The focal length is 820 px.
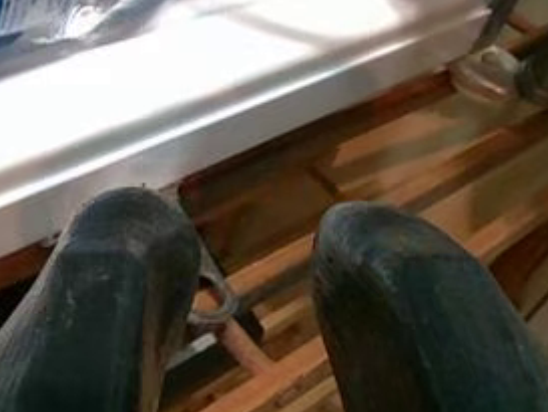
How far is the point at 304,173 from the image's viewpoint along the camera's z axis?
29.0 cm

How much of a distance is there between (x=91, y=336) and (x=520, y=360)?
3.4cm

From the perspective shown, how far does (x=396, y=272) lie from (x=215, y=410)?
0.134 metres

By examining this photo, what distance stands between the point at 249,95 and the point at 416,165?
9.0 cm

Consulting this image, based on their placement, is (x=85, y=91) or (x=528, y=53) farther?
(x=528, y=53)

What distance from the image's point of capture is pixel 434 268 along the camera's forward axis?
0.258 ft

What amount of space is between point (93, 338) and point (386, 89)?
25.8 cm

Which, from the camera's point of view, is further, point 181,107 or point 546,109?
point 546,109

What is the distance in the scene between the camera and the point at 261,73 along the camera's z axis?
9.72 inches

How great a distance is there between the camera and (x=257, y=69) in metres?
0.246

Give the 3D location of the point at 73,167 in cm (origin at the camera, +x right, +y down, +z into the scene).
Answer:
(-5.1, -1.0, 20.4)

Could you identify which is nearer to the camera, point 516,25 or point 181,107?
point 181,107

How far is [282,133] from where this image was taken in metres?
0.273

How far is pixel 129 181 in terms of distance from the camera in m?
0.222

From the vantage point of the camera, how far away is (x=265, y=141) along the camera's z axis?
0.930 ft

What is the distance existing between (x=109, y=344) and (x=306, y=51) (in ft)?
0.673

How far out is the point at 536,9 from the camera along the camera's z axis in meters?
0.335

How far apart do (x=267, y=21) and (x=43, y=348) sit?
21.1 centimetres

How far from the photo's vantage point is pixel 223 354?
228mm

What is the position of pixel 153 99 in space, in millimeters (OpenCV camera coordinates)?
(-33, -29, 219)

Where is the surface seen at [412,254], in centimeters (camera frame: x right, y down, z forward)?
(1.3, 0.5, 8.1)
